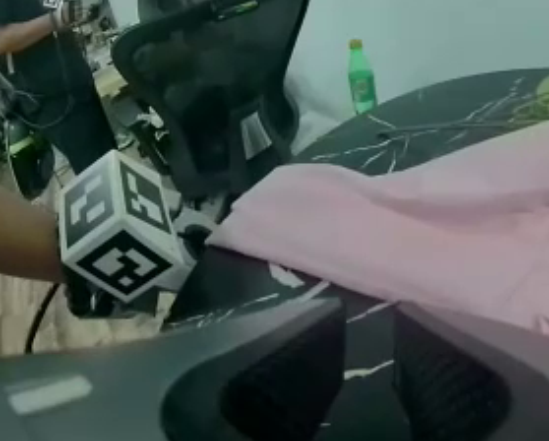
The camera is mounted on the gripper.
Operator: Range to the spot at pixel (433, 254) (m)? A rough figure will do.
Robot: around 0.17 m
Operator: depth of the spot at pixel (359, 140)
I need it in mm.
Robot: around 308 mm
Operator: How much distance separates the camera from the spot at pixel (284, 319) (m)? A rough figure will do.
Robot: around 0.10 m
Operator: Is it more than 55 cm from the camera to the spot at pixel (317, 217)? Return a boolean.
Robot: false
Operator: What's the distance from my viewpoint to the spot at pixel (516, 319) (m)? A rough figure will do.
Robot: around 0.12 m
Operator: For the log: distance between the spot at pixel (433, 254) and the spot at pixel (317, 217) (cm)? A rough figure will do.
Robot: around 9 cm
